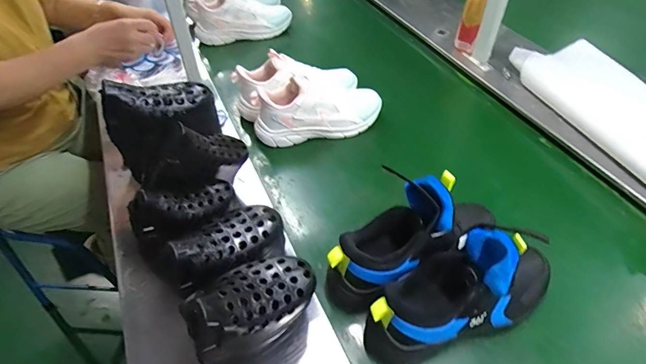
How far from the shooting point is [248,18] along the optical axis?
1.051 metres

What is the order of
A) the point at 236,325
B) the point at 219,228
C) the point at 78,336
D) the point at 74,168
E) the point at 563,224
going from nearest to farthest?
the point at 236,325, the point at 219,228, the point at 563,224, the point at 74,168, the point at 78,336

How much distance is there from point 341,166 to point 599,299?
0.473 m

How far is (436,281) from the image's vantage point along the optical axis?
51.7 centimetres

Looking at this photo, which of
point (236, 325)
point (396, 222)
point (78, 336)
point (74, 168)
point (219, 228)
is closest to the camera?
point (236, 325)

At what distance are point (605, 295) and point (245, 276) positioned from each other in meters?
0.527

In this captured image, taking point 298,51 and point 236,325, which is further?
point 298,51

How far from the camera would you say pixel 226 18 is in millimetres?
1027

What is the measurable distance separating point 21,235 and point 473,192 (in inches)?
47.10

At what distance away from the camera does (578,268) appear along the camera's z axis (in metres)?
0.579

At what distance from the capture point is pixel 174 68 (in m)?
0.925

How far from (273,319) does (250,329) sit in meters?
0.027

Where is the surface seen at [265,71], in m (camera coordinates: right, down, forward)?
(-0.119, -0.234, 0.814)

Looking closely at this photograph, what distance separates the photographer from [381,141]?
2.579ft

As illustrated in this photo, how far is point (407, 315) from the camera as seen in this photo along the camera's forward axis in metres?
0.436

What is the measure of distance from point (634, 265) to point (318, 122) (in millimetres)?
590

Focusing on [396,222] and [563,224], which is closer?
[396,222]

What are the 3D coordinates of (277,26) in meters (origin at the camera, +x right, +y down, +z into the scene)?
(-0.131, -0.453, 1.119)

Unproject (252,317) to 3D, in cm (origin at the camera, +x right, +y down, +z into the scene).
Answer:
(-6.9, 13.5, 38.9)

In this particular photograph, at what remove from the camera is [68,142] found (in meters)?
0.962

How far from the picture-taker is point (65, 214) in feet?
2.891

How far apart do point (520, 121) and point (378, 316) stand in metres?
0.607
